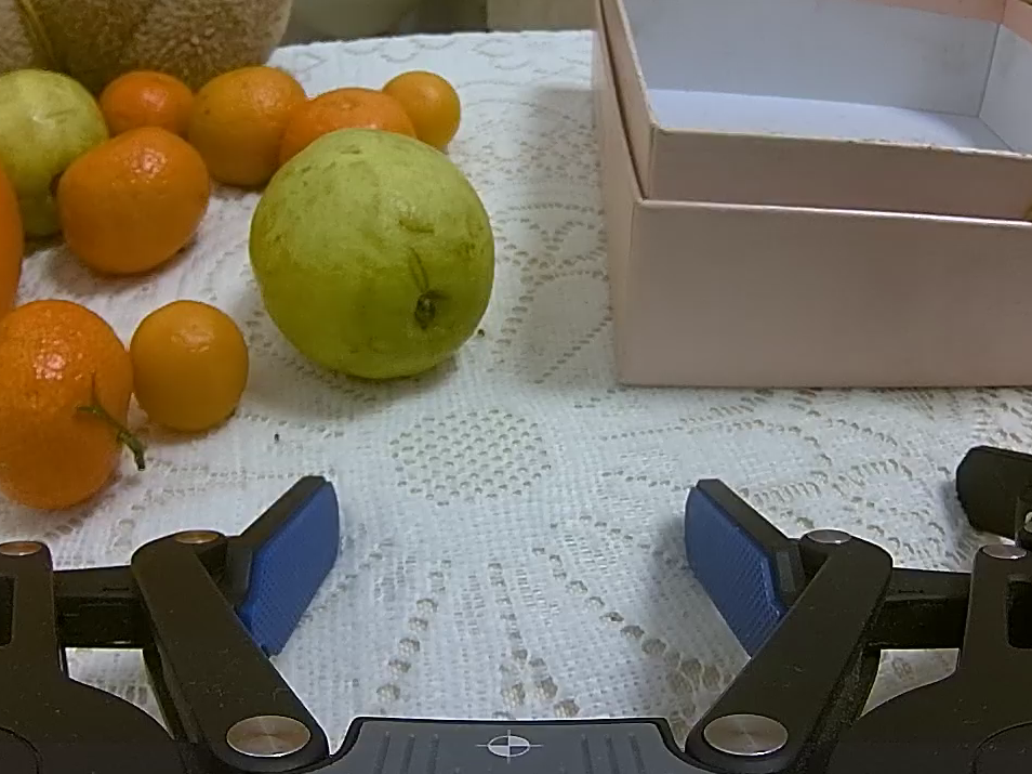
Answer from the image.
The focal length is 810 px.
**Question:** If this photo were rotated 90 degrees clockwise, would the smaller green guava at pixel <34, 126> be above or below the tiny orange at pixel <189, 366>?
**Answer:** Above

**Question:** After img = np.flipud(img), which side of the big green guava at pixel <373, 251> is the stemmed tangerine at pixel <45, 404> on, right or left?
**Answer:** Left

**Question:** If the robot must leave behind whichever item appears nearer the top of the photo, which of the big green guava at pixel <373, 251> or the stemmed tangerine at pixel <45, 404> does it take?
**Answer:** The stemmed tangerine

